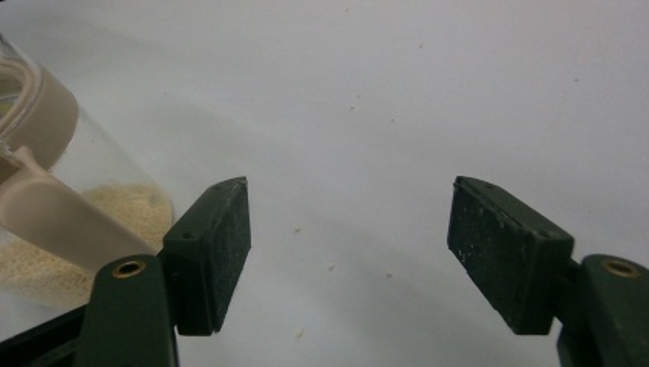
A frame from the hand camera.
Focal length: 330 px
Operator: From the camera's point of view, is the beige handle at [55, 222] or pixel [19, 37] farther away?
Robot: pixel [19, 37]
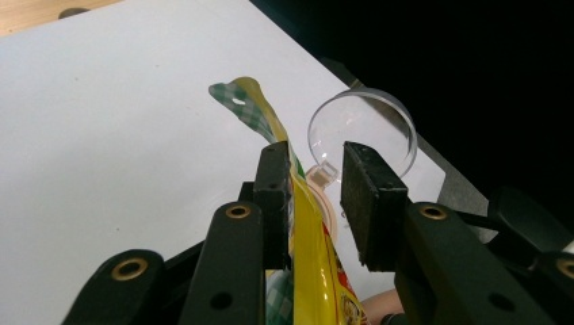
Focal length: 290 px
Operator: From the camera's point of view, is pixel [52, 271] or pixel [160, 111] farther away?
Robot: pixel [160, 111]
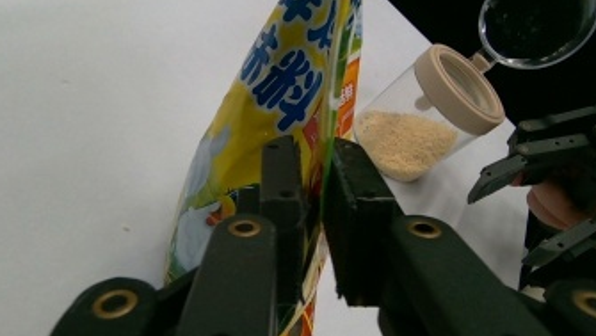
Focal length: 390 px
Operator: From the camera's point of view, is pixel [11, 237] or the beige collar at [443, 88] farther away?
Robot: beige collar at [443, 88]
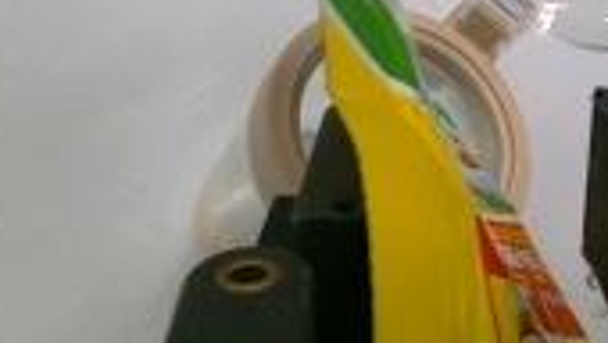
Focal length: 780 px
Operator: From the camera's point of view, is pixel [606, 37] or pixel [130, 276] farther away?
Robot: pixel [130, 276]
